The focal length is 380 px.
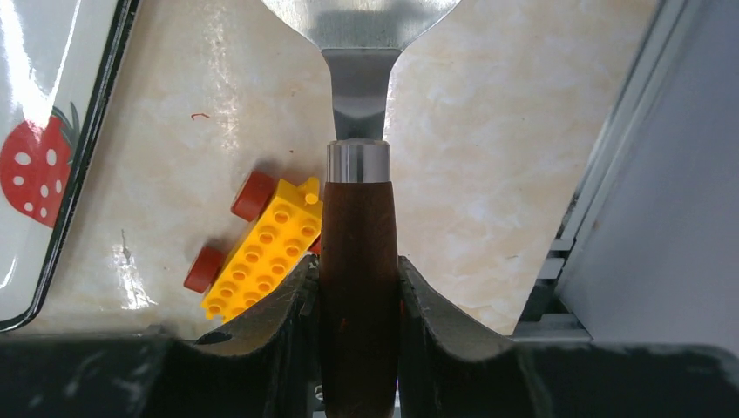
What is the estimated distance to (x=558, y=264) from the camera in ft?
0.964

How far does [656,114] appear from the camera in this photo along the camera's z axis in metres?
0.216

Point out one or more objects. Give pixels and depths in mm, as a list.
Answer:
- metal spatula (357, 79): 110 mm
- yellow toy car (261, 248): 208 mm

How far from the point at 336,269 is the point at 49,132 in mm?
181

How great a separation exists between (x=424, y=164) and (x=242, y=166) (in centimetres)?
10.4

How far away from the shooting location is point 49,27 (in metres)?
0.164

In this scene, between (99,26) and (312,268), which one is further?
(99,26)

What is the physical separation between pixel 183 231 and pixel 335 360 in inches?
6.40

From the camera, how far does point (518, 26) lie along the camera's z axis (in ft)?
0.604

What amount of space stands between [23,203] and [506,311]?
1.069 feet

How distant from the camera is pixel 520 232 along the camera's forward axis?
256 mm

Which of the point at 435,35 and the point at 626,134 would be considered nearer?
the point at 435,35

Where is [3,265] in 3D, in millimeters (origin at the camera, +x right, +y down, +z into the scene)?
(-224, 33, 228)

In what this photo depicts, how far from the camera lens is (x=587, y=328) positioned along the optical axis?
314 millimetres

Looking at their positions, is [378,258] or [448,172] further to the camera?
[448,172]

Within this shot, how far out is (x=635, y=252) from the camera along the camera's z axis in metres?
0.261

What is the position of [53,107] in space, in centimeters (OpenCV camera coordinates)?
(-15.4, -5.1, 18.2)

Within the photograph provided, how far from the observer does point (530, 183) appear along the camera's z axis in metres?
0.235
